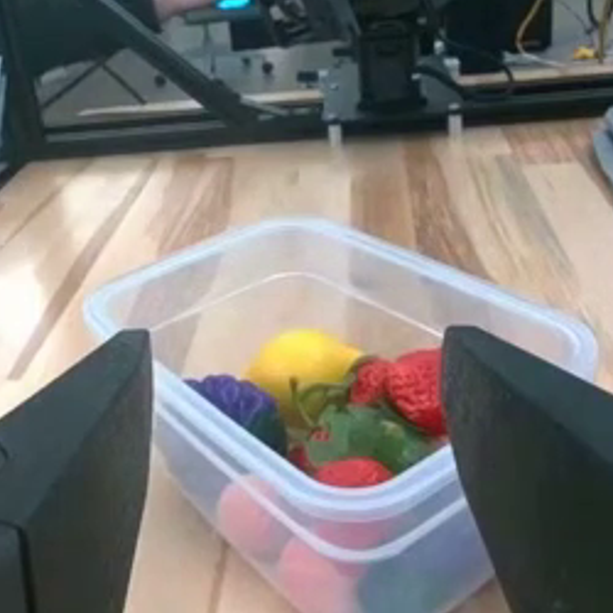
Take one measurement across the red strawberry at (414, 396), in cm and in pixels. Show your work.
True size: about 2.9 cm
Edge pixels: (411, 355), (417, 428)
Apparent size = sqrt((417 - 411)^2 + (428 - 355)^2) = 73 px
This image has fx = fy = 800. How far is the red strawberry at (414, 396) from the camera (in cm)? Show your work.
Depth = focal length * true size / apparent size = 800 * 2.9 / 73 = 31.8 cm
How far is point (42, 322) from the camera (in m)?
0.495
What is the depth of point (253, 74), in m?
0.847
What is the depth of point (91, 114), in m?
0.872
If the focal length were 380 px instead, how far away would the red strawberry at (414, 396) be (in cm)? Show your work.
Depth = focal length * true size / apparent size = 380 * 2.9 / 73 = 15.1 cm
